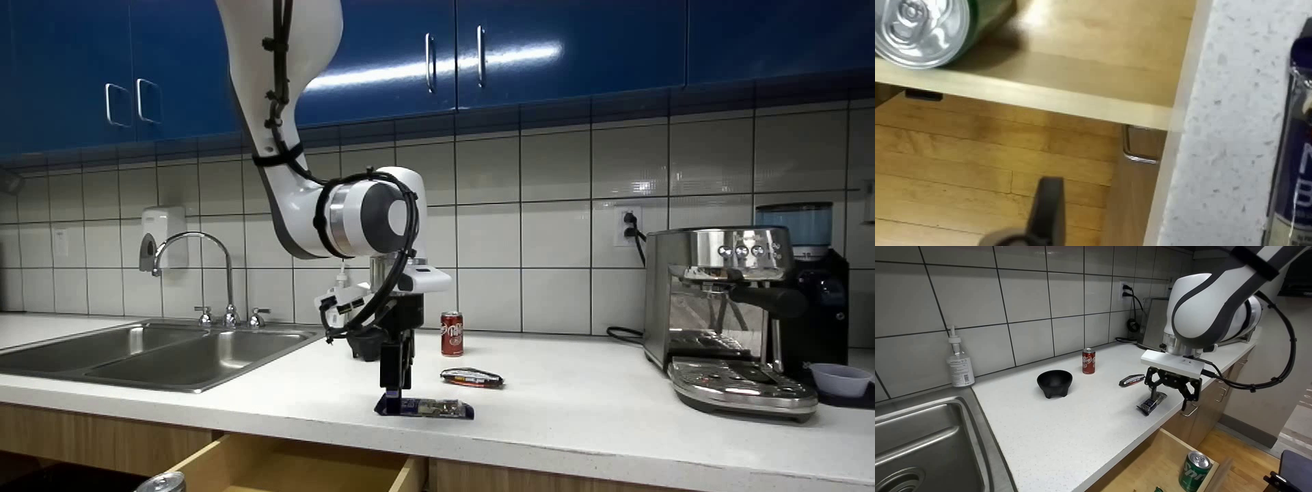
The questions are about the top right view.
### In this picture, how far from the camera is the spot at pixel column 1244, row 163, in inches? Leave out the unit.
7.9

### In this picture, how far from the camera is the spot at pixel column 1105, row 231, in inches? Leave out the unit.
40.5

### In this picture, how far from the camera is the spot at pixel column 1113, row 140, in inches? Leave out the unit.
43.4

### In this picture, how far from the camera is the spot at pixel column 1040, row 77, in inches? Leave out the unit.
11.0

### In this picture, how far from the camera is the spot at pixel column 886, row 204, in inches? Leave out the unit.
46.4

